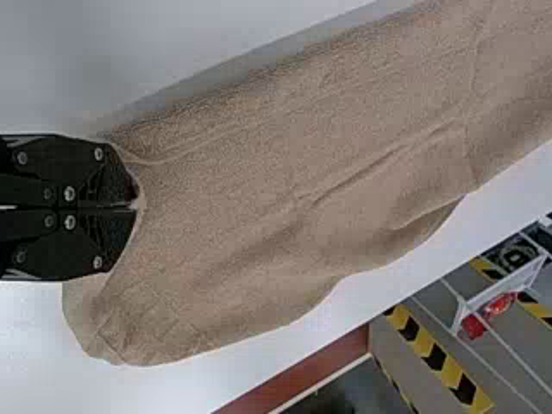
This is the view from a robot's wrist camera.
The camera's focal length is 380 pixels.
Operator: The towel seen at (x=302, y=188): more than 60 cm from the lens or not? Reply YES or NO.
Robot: NO
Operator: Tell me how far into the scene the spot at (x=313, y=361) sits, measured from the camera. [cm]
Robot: 252.8 cm
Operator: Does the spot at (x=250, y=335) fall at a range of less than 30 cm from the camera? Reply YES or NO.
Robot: NO
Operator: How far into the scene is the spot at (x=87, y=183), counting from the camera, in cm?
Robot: 16.5 cm
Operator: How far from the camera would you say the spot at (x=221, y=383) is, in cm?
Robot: 45.6 cm
